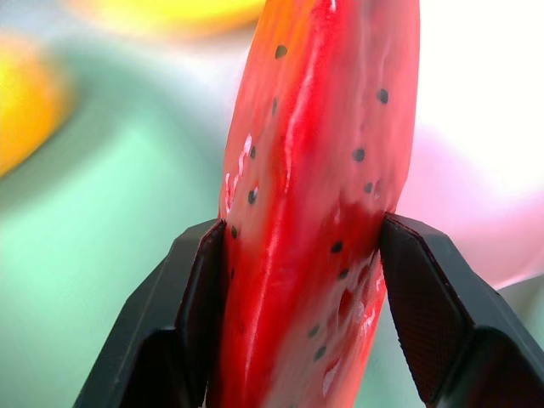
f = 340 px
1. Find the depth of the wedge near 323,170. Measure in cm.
6 cm
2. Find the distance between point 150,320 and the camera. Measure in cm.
6 cm
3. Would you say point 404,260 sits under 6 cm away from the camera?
no
